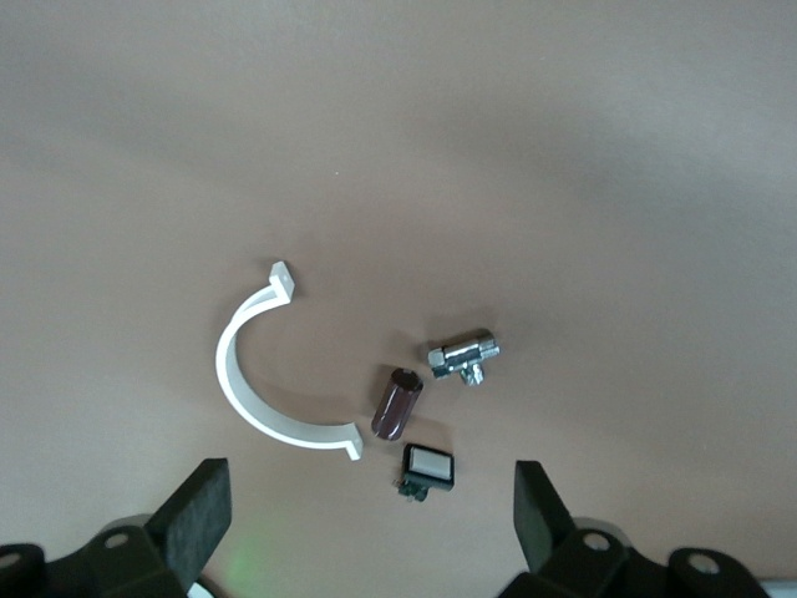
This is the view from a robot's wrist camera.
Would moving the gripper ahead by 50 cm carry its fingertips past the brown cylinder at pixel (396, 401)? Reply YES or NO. YES.
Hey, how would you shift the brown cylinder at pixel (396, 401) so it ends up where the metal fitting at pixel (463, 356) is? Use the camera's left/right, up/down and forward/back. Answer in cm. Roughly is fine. 6 cm to the right, then 4 cm up, then 2 cm back.
